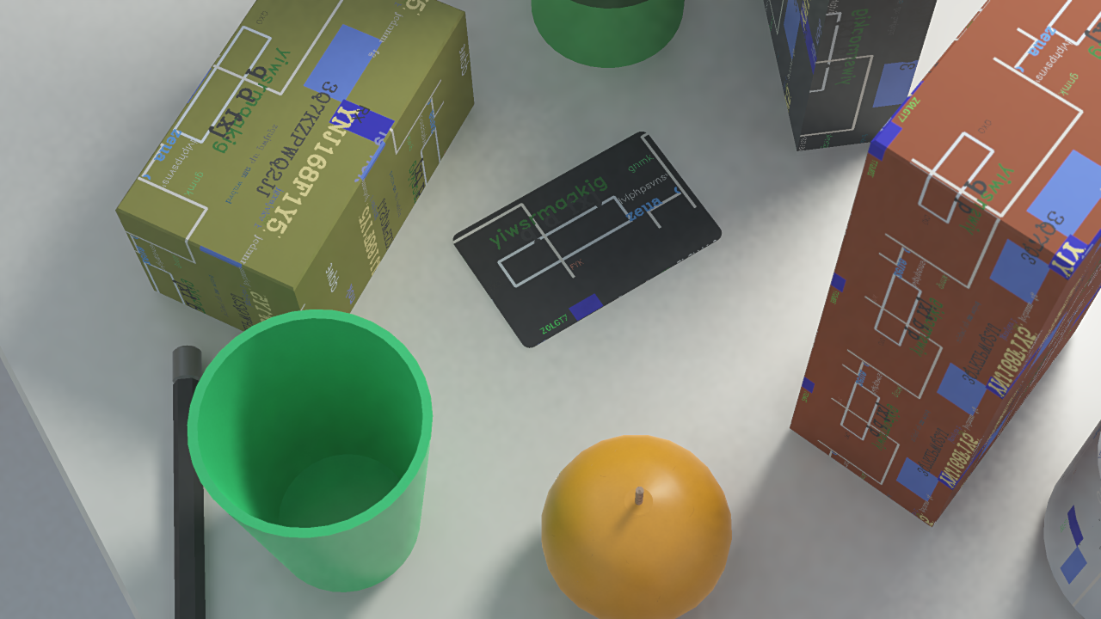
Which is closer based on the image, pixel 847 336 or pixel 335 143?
pixel 847 336

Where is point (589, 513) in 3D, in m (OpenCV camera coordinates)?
(0.012, 0.064, 0.568)

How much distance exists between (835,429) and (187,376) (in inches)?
8.86

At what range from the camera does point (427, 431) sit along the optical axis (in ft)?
1.77

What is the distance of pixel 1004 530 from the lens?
621 mm

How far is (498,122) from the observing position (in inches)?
27.26

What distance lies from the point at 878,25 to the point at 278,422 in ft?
0.79

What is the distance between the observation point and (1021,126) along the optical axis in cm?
45.9

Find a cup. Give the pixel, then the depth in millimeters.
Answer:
[317, 444], 622 millimeters

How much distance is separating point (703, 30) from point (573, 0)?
6.6 cm

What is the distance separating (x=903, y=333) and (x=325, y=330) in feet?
0.57

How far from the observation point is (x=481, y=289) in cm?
66.2

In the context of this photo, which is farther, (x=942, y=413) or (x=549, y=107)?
(x=549, y=107)

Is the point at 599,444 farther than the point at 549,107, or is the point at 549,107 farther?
the point at 549,107

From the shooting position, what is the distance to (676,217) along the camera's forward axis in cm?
67.3

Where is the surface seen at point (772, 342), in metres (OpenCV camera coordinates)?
(0.080, 0.012, 0.652)

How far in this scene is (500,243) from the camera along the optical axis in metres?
0.67

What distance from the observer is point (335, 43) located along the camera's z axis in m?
0.63
